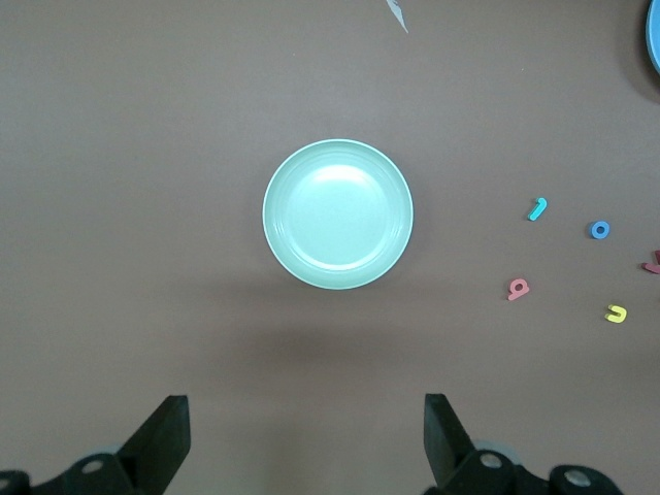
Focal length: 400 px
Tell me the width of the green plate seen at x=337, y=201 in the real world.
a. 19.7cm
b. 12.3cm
a

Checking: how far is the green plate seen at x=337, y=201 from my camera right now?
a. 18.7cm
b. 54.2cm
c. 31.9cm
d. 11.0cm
b

